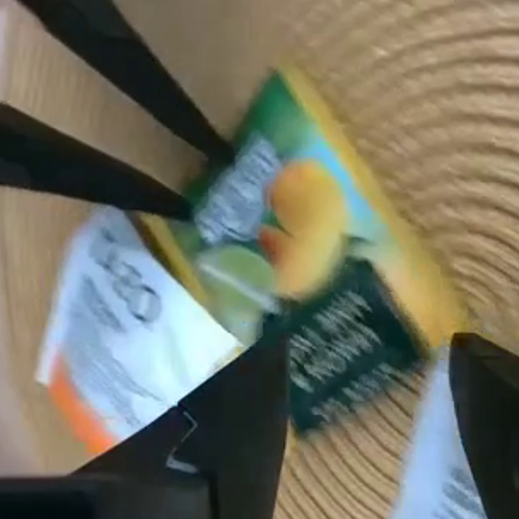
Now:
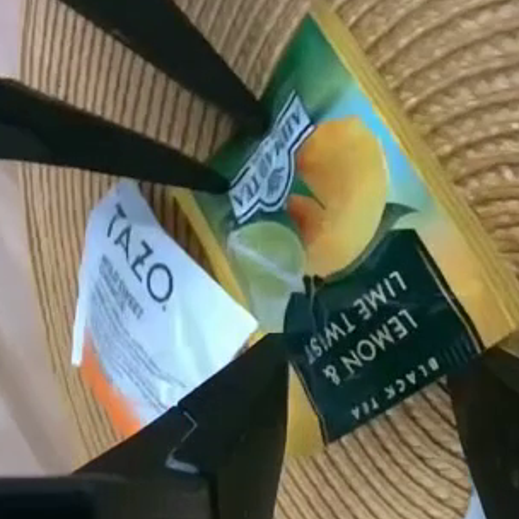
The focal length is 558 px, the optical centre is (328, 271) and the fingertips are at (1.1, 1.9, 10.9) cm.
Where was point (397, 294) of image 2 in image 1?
[362, 314]
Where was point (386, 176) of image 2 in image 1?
[345, 212]
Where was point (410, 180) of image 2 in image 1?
[366, 215]
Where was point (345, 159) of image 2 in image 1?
[309, 197]
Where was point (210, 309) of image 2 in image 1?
[193, 328]
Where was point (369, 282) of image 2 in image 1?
[334, 303]
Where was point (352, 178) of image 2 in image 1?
[316, 213]
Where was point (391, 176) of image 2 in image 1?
[350, 212]
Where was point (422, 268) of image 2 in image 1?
[379, 292]
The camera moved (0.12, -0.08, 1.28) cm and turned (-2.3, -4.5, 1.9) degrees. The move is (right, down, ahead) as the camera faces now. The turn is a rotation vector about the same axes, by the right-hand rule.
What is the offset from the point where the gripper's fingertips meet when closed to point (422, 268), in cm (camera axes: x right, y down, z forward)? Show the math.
Same point in image 1: (379, 292)
Lens distortion: small
Corrected for the turn = (379, 292) rotated by (2.3, 4.5, -1.9) degrees = (424, 267)
Disparity in x = 424 − 422 = 2 px, too small to triangulate
Depth ≈ 10.1 cm
Right of the camera = (x − centre x) × depth ÷ focal length = (422 − 328) × 10.1 ÷ 558 = 1.7 cm
Down from the camera = (y − centre y) × depth ÷ focal length = (268 − 271) × 10.1 ÷ 558 = -0.1 cm
Offset = (right, down, depth) − fingertips = (1.7, -0.1, 10.1) − (1.1, 1.9, 10.9) = (0.6, -2.0, -0.8) cm
Is that point where the fingertips would close? no
